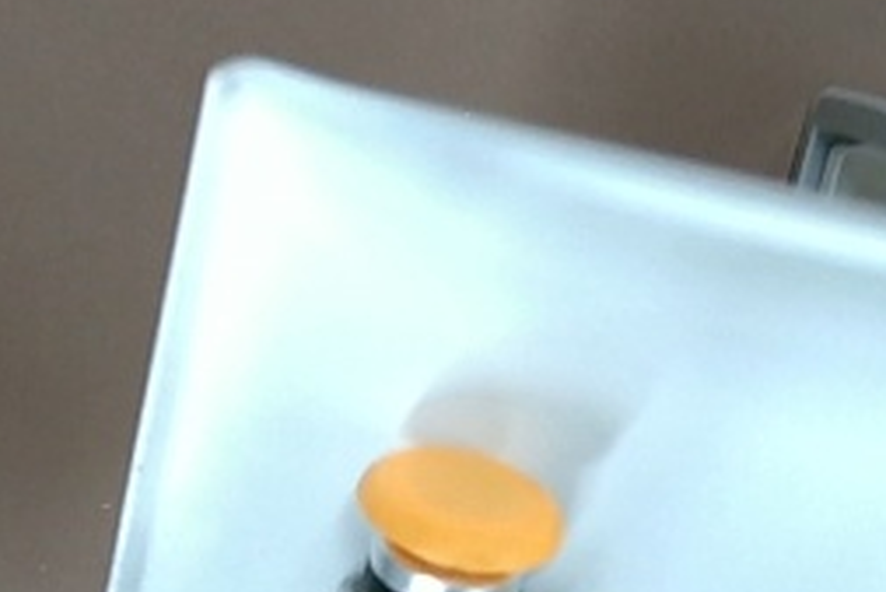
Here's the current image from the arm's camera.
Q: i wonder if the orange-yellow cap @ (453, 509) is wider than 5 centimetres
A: no
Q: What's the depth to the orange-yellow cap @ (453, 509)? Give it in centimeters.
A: approximately 24.6 centimetres
